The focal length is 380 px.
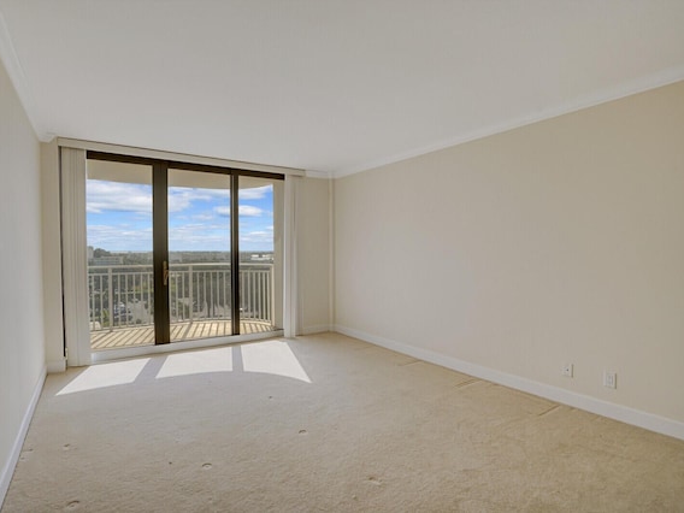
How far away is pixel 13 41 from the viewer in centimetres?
204

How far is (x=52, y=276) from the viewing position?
3.79 meters

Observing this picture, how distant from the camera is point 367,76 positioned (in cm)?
254

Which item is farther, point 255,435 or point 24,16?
point 255,435

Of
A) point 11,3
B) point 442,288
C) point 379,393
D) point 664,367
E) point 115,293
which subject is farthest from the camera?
point 115,293

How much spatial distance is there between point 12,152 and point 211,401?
2292 mm

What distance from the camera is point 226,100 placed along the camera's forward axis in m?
2.88

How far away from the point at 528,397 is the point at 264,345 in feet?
10.2

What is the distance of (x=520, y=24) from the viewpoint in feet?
6.59

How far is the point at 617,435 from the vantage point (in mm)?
2646

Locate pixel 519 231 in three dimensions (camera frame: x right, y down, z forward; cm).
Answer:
(159, -22, 347)

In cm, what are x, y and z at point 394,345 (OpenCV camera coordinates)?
(65, 111, 479)

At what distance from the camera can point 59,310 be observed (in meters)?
3.82

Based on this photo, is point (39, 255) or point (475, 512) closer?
point (475, 512)

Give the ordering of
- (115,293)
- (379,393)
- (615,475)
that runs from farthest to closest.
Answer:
(115,293)
(379,393)
(615,475)

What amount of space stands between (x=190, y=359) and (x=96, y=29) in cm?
338

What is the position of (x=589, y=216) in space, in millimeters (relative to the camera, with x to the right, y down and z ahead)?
(1910, -312, 3010)

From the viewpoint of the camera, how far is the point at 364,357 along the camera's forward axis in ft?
14.6

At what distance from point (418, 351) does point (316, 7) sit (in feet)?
11.9

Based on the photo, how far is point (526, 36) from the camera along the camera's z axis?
212 cm

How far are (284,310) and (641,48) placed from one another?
4.50 meters

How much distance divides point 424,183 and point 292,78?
2.25 meters

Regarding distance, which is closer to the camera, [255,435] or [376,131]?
[255,435]
